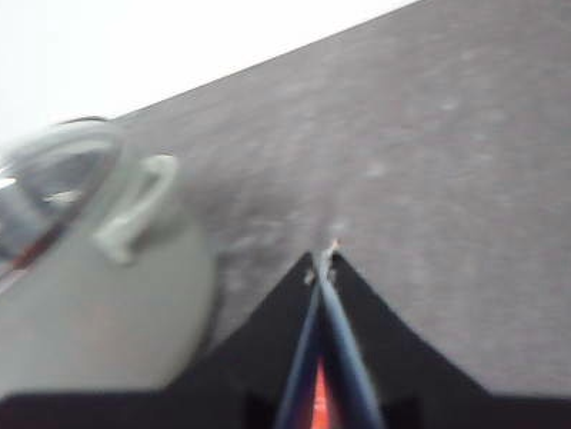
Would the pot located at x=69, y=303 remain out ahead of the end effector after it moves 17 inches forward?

No

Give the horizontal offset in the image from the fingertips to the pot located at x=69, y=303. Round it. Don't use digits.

Five inches left

